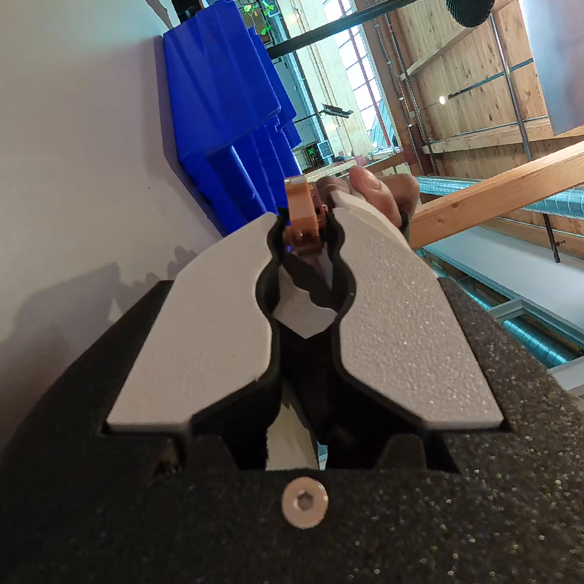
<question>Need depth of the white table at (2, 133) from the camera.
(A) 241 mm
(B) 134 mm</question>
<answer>B</answer>
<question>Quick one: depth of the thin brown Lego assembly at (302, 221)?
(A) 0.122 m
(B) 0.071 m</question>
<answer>A</answer>
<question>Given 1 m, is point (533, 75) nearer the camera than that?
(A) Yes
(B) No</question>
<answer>B</answer>
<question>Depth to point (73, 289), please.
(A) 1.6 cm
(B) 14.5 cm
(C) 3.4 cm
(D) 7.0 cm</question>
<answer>B</answer>
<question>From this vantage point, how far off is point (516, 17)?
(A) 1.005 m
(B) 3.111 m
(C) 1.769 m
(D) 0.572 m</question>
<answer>B</answer>
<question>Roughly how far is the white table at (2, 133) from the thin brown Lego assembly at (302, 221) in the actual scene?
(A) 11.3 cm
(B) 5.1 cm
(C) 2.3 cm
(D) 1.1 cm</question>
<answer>A</answer>
